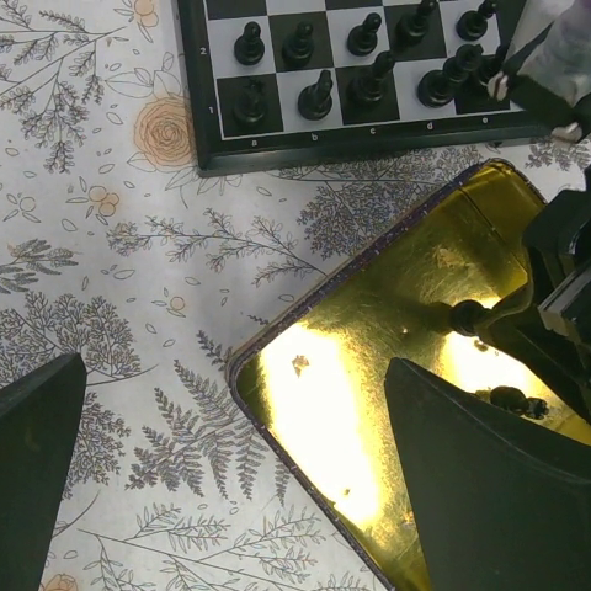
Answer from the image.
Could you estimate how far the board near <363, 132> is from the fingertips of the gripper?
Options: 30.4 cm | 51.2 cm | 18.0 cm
18.0 cm
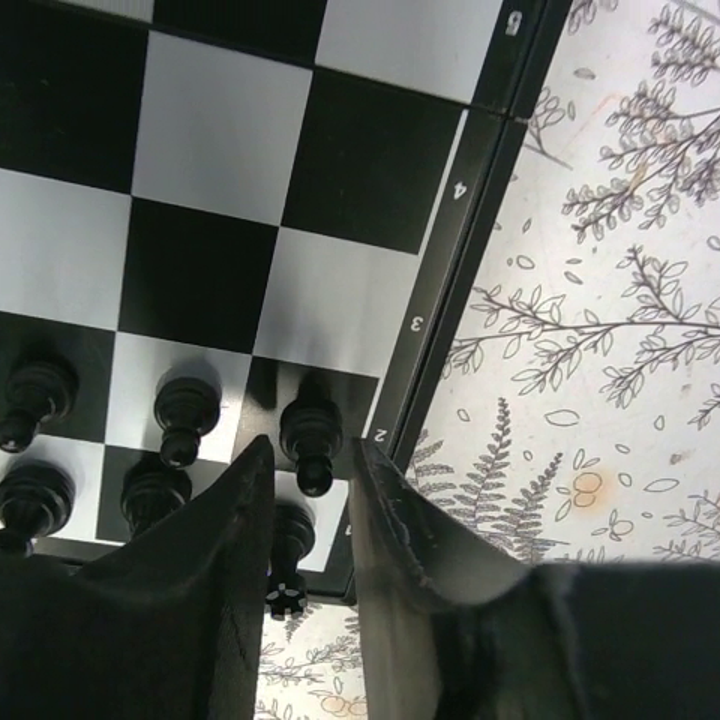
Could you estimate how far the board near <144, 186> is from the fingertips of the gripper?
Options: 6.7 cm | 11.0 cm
6.7 cm
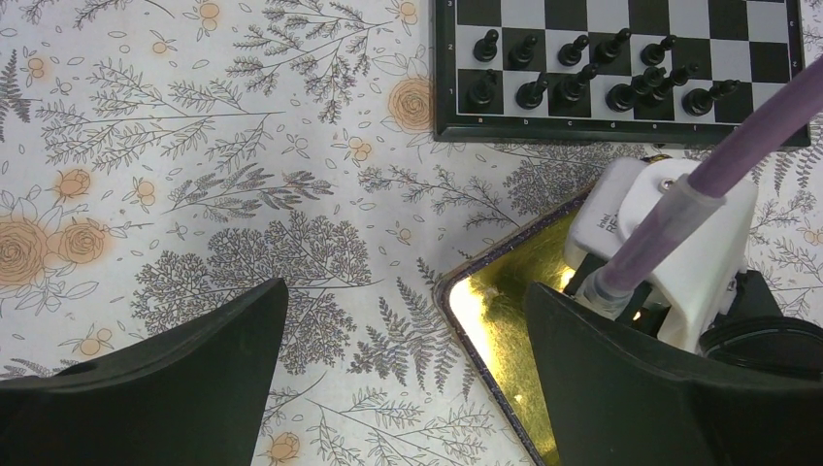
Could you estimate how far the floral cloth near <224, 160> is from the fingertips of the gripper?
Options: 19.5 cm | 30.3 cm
19.5 cm
